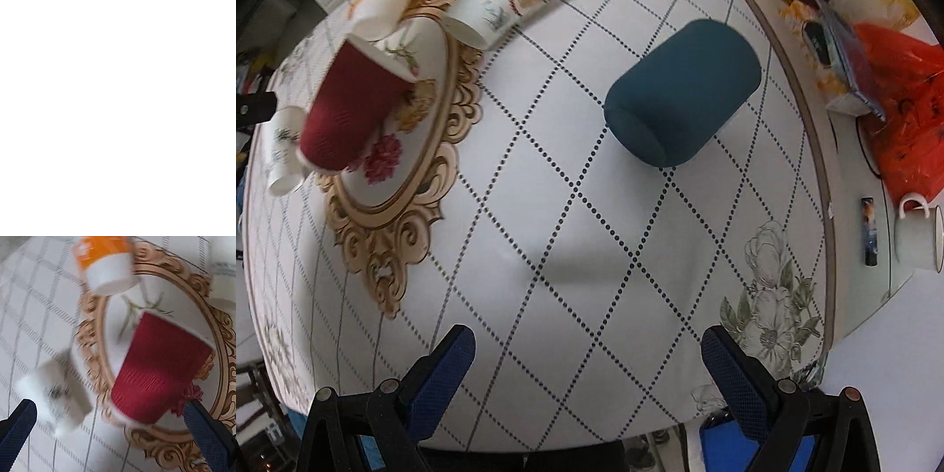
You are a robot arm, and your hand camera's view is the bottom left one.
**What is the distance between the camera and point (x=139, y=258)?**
Around 240 millimetres

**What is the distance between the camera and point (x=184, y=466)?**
Around 214 millimetres

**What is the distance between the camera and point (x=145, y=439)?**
Around 231 millimetres

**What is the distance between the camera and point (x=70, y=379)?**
Around 258 millimetres

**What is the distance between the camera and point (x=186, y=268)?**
Around 224 millimetres

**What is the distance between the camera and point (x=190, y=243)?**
Around 223 millimetres

